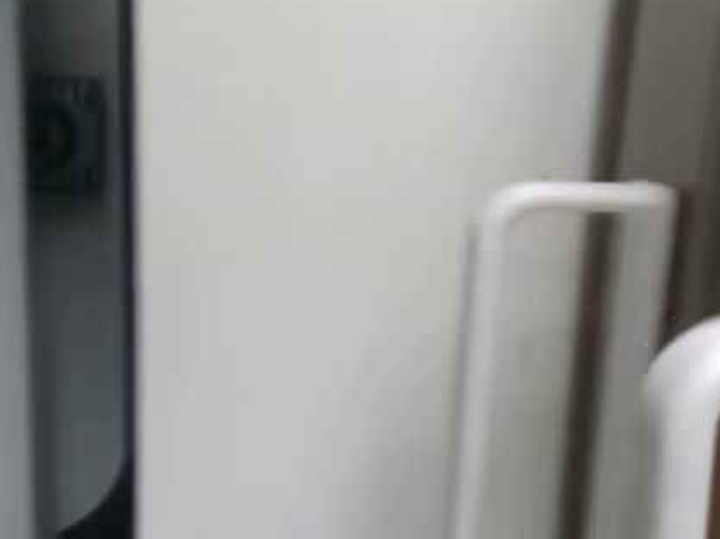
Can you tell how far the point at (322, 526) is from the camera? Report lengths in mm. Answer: 280 millimeters
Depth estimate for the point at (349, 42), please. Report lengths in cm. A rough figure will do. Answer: 26 centimeters
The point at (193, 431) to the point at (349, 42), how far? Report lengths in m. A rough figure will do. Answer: 0.11 meters
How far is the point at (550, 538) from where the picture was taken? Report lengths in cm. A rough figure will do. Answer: 28 centimeters
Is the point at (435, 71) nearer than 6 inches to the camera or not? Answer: No
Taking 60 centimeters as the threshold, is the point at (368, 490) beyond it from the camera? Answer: No
